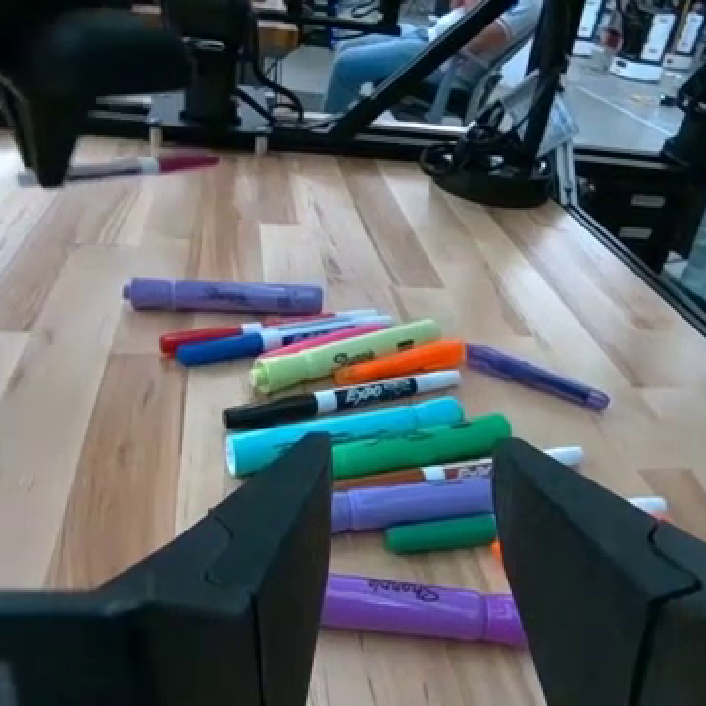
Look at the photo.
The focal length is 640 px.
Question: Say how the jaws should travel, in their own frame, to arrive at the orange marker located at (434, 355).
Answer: right by 29 millimetres, then down by 73 millimetres, then forward by 263 millimetres

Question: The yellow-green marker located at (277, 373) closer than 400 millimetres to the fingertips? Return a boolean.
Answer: true

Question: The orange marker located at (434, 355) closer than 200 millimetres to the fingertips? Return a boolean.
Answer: false

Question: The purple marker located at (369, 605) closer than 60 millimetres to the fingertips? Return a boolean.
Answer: false

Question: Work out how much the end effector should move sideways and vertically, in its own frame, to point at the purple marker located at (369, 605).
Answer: left by 9 millimetres, then down by 107 millimetres

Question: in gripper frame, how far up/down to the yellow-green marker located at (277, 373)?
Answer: down by 69 millimetres

